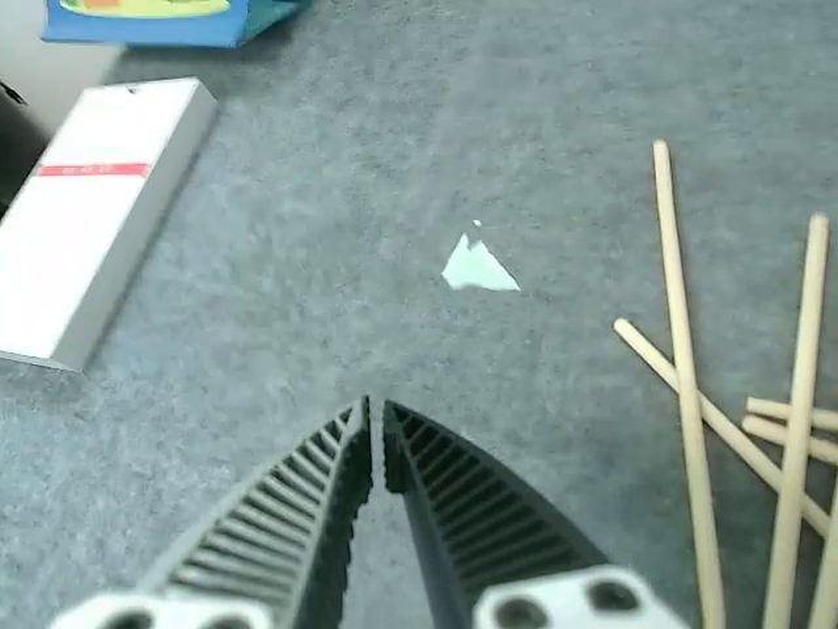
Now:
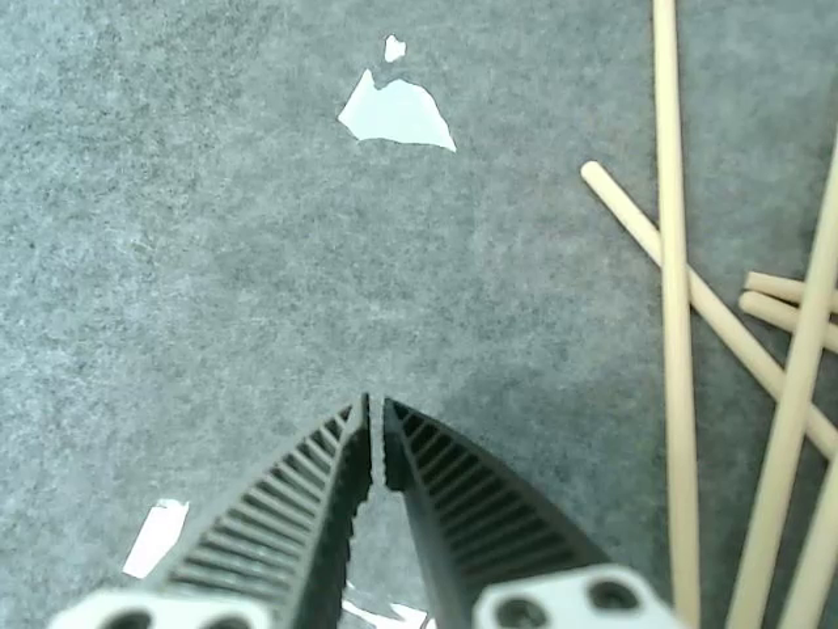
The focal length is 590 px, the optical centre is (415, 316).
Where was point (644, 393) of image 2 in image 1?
[676, 494]
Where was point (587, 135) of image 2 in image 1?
[616, 299]
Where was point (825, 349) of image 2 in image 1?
[811, 455]
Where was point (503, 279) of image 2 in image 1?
[560, 406]
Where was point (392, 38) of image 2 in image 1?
[470, 235]
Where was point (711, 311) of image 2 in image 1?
[722, 428]
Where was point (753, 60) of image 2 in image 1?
[737, 243]
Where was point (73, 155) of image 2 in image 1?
[244, 321]
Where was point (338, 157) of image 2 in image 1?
[434, 319]
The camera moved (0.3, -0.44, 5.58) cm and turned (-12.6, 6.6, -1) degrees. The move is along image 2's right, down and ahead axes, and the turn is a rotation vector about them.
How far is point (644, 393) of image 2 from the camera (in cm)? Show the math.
In image 1: (676, 494)
Lens distortion: small
With the camera's turn undone = (676, 494) rotated by (12.6, -6.6, 1) degrees = (588, 358)
Shift in x = 588 - 644 = -56 px
Pixels from centre = 588 - 415 = 173 px
Depth = (focal length * move right - pixels from centre * move ahead) / shift = (590 * 0.3 - 173 * 5.58) / (-56) = (177 - 965.34) / (-56) = -788.34 / (-56) = 14.1 cm
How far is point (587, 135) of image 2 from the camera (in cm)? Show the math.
In image 1: (616, 299)
Lens distortion: small
With the camera's turn undone = (616, 299) rotated by (12.6, -6.6, 1) degrees = (549, 172)
Shift in x = 549 - 587 = -38 px
Pixels from centre = 549 - 415 = 134 px
Depth = (focal length * move right - pixels from centre * move ahead) / shift = (590 * 0.3 - 134 * 5.58) / (-38) = (177 - 747.72) / (-38) = -570.72 / (-38) = 15.0 cm
